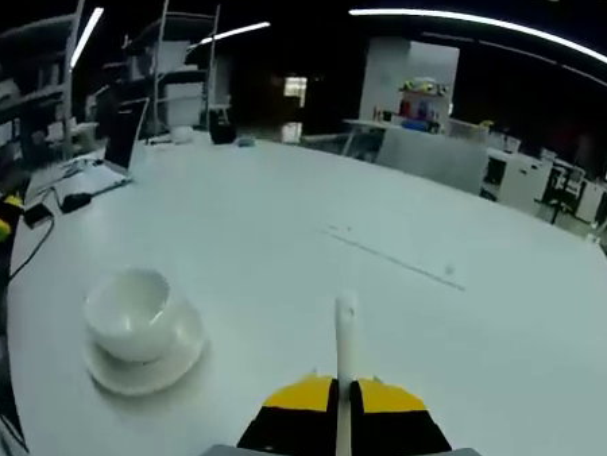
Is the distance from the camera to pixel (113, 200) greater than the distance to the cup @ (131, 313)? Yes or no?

yes

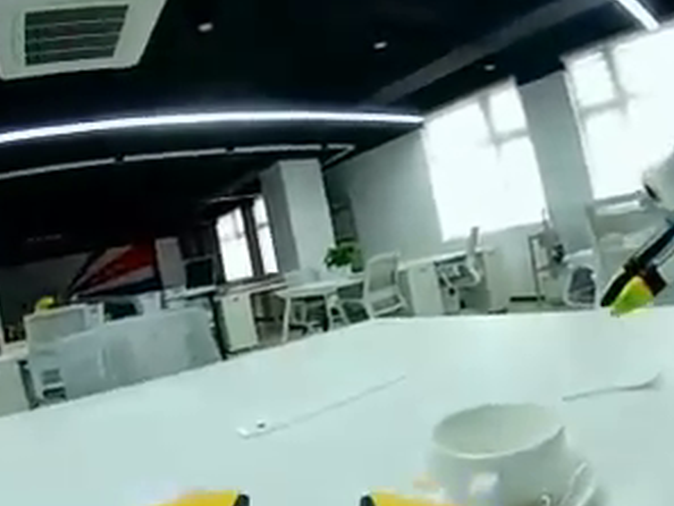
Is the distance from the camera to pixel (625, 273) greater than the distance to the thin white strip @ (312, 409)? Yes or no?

no

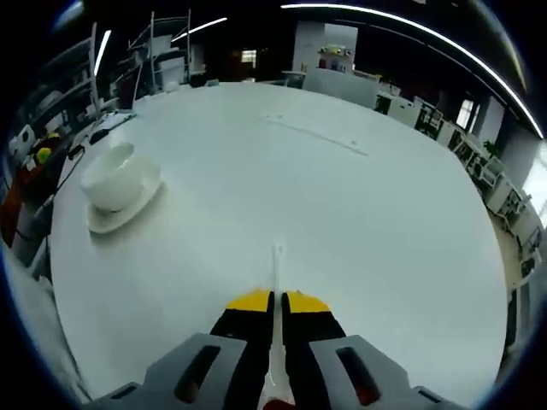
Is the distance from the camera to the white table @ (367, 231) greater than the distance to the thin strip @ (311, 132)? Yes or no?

no

